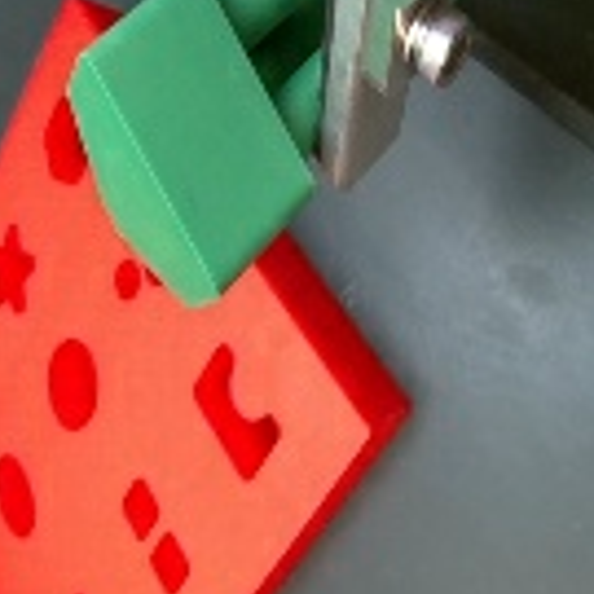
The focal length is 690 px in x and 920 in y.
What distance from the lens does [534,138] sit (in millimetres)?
290

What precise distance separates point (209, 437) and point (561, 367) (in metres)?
0.152

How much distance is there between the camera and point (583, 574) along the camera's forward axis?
290mm

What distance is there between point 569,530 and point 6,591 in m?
0.295

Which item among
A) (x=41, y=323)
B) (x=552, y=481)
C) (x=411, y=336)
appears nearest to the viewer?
(x=552, y=481)

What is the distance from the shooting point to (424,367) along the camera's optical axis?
0.318 meters

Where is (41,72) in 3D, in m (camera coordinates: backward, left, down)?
(-0.359, 0.138, -0.091)

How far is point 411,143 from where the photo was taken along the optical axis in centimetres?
31.5

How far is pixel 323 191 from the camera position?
13.29 inches

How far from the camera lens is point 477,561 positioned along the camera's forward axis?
1.019ft

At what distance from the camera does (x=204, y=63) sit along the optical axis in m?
0.134

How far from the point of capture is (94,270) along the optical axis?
0.345 metres

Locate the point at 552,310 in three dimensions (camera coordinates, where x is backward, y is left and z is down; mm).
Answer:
(-290, -104, 4)

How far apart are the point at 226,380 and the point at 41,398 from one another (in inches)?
4.27

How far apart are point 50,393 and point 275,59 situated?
254mm

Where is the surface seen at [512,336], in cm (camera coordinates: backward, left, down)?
(-29.9, -9.0, 1.2)

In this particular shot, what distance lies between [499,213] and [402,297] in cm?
5.1

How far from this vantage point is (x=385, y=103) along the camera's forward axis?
0.145m

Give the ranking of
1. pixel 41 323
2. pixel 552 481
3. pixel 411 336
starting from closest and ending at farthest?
pixel 552 481 < pixel 411 336 < pixel 41 323

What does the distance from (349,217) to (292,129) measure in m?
0.182

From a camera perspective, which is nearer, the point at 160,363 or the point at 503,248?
the point at 503,248

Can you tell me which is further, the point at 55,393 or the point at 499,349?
the point at 55,393

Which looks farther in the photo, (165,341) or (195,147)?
(165,341)
